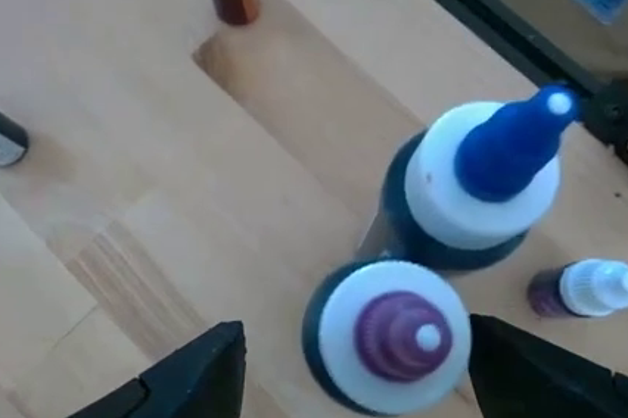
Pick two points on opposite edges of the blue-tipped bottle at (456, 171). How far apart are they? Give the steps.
Actual size: about 2.9 cm
Edge pixels: (400, 151), (550, 205)
Size in pixels = sqrt((550 - 400)^2 + (205 - 151)^2) = 159 px
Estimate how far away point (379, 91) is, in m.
0.18
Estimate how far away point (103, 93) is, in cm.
18.2
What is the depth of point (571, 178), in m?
0.17
